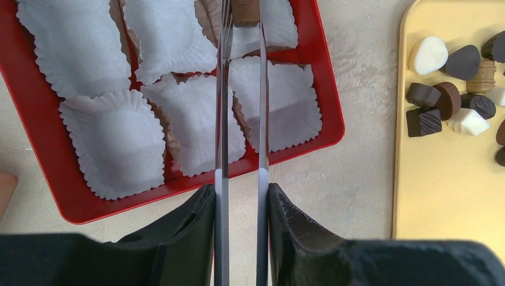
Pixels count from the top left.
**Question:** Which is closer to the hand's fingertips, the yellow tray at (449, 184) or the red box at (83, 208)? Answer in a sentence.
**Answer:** Of the yellow tray and the red box, the manipulator's fingertips sit nearer to the red box.

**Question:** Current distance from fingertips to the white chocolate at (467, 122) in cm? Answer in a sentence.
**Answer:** The gap from the gripper tips to the white chocolate at (467, 122) is around 22.6 cm.

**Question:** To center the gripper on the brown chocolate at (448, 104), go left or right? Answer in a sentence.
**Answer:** The side of the gripper that the brown chocolate at (448, 104) is on is the right.

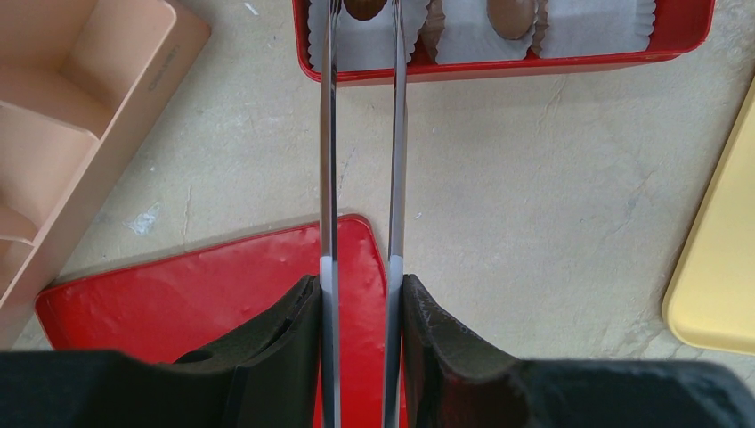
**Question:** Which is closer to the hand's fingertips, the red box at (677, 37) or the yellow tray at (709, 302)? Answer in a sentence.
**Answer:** Of the red box and the yellow tray, the manipulator's fingertips sit nearer to the red box.

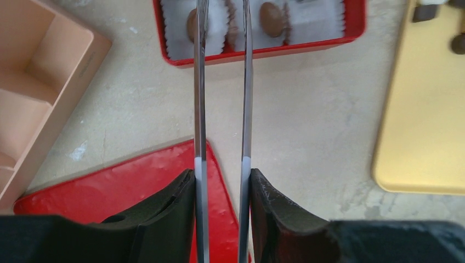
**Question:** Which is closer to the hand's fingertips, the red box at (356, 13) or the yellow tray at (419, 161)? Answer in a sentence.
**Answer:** Of the red box at (356, 13) and the yellow tray, the manipulator's fingertips sit nearer to the red box.

